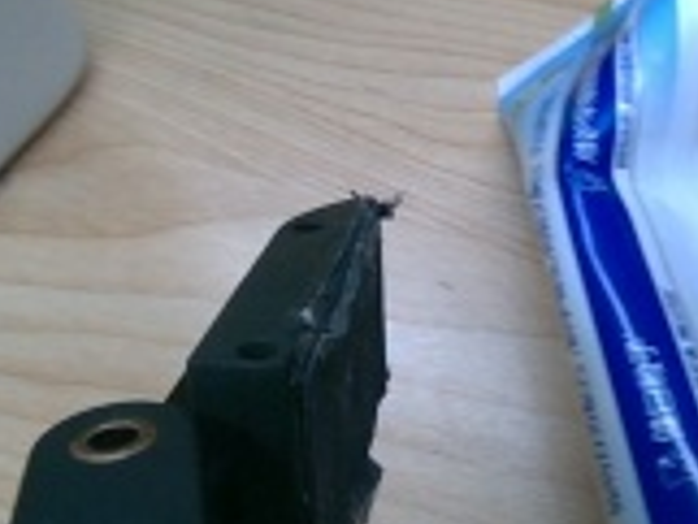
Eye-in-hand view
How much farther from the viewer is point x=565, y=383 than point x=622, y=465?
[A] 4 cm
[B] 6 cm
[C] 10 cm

[A] 4 cm

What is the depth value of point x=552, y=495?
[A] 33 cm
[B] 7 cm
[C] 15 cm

[C] 15 cm

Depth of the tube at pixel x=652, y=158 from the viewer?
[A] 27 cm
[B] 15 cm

[B] 15 cm

